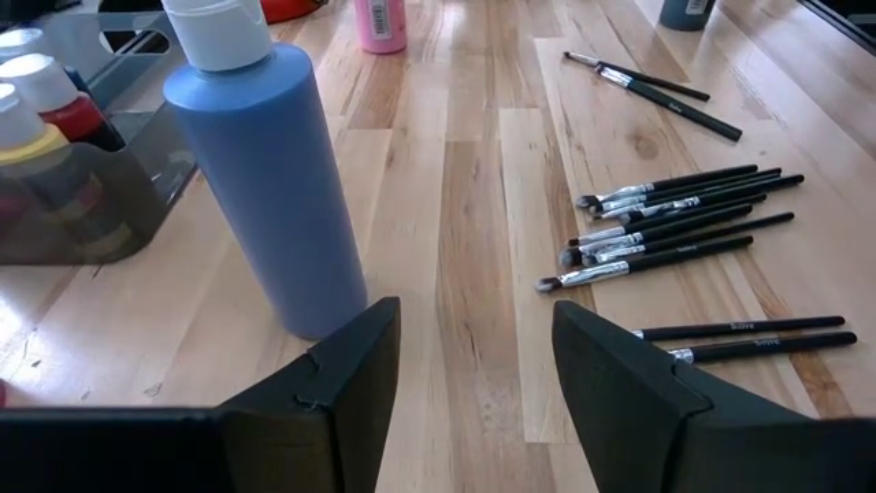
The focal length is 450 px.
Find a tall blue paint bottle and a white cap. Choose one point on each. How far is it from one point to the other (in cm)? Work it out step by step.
Tall blue paint bottle: pixel (241, 95), depth ~ 13.8 cm
White cap: pixel (221, 26), depth ~ 13.0 cm
Difference across the image ~ 1.8 cm
Depth difference = 13.8 - 13.0 = 0.8 cm
Total distance = sqrt(difference across the image**2 + depth difference**2) = sqrt(1.8**2 + 0.8**2) = 2.0 cm
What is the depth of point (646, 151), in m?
0.334
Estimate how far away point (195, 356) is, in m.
0.230
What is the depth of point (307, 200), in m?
0.172
